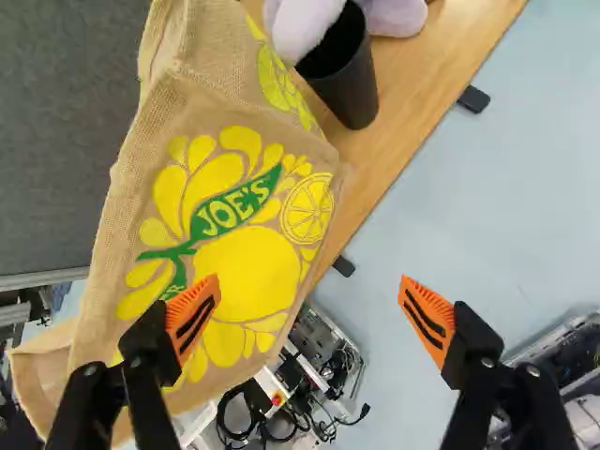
Q: Which is nearer to the camera, would you say: the spot at pixel column 452, row 285 or the bag at pixel column 248, row 272?
A: the bag at pixel column 248, row 272
Q: Camera-to-spot at pixel column 238, row 104 range?
A: Maybe 18.0 cm.
Q: Estimate how far from the lens the spot at pixel column 483, row 32 is.
A: 31.6 cm.
Q: What depth does the camera see the spot at pixel column 554, row 257 at?
A: Roughly 80.4 cm from the viewpoint.
Q: Which is closer to the camera if you compare the spot at pixel column 172, row 134 and the spot at pixel column 402, row 415?
A: That's the spot at pixel column 172, row 134.
Q: How much distance separates the camera from the spot at pixel column 203, row 361?
A: Around 32.2 cm.
